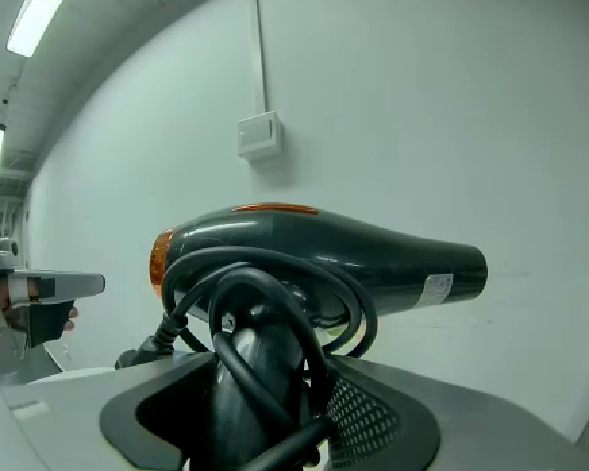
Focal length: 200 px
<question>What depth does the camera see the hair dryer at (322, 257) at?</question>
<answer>About 10.9 cm.</answer>
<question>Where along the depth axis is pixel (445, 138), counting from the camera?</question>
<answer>About 32.6 cm.</answer>
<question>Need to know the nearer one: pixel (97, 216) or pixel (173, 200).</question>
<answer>Pixel (173, 200).</answer>
